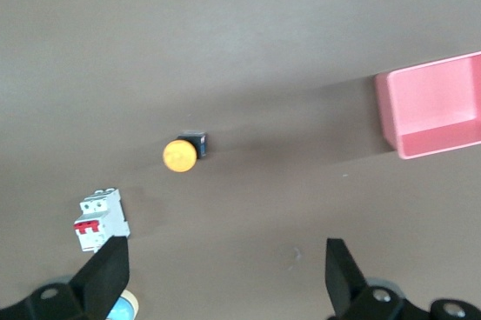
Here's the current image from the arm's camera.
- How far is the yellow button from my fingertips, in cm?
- Distance is 25.2 cm.
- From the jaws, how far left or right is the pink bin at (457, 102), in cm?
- Roughly 29.8 cm right.
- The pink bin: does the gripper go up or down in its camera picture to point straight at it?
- Up, in the image.
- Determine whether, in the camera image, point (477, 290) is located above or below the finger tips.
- In the camera image, point (477, 290) is below the finger tips.
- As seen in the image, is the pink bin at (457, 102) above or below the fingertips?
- In the image, the pink bin at (457, 102) is above the fingertips.
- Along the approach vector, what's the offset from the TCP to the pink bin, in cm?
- Roughly 30.4 cm ahead of the tips.
